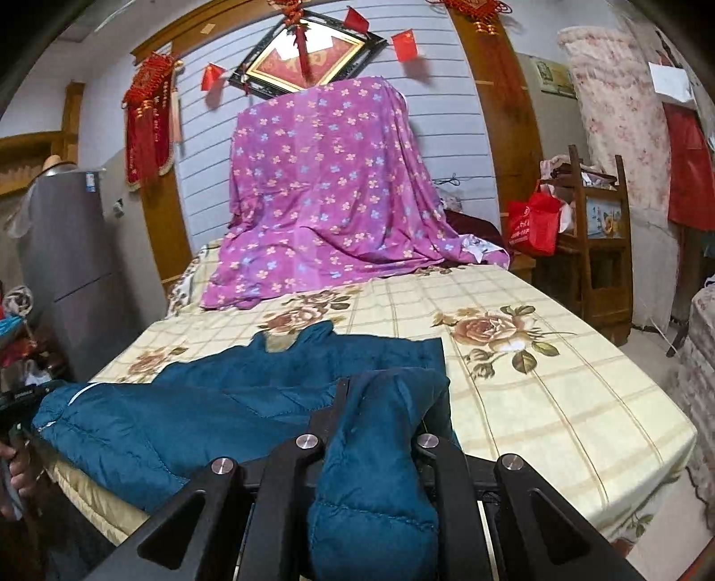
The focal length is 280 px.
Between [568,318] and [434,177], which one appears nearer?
[568,318]

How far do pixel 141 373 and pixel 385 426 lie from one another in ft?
2.676

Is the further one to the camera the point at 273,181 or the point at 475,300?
the point at 273,181

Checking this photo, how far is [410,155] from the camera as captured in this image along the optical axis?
1.030 meters

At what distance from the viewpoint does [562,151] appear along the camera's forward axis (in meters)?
1.043

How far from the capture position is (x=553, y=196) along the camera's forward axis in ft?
3.123

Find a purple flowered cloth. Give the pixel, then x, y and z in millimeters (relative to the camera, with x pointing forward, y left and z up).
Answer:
(322, 205), at (1190, 170, 514)

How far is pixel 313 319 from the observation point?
2.403ft

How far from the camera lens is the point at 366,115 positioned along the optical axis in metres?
1.005

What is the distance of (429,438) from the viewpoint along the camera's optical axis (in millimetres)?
82

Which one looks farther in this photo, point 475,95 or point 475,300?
point 475,95

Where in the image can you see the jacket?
(233, 402)

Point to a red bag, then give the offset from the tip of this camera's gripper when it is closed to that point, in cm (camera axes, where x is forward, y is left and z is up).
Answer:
(534, 221), offset (87.3, -78.5, 46.8)

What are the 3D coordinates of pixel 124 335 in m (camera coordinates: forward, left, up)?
(1.412, 1.641, -0.125)

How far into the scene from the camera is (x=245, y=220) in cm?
118.4

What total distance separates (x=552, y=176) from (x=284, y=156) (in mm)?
1245

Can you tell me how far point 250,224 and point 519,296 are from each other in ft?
3.758

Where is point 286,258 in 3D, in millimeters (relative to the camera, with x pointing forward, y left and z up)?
(1078, 297, 238)

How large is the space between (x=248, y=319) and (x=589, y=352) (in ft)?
2.956

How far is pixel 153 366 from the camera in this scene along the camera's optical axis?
62.9cm
